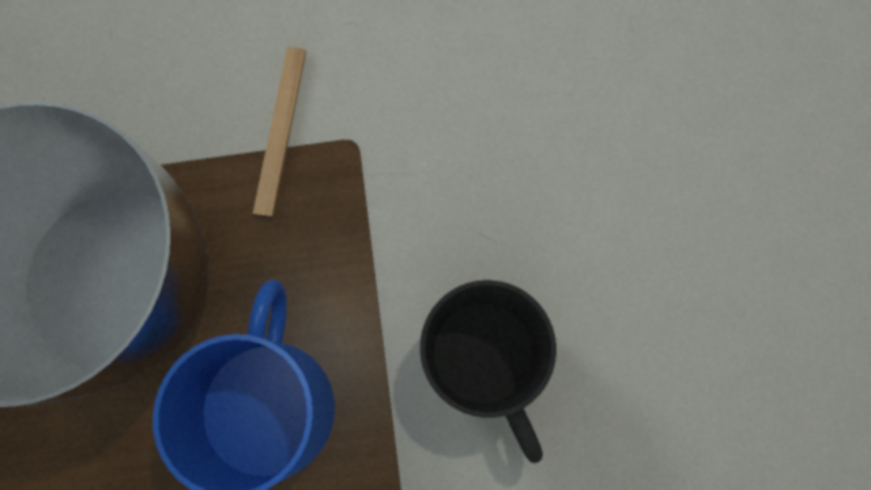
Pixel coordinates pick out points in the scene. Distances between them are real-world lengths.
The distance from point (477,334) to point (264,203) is 172 millimetres.
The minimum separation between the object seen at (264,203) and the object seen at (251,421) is 60 millimetres.
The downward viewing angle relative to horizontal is 79°.
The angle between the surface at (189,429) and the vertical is 0°.
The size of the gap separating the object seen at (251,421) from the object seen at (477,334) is 63 millimetres.
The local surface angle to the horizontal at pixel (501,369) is 0°.
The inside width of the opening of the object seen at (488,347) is 73 millimetres.
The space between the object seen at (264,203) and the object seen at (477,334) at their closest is 135 millimetres.
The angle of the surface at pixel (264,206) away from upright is 89°.
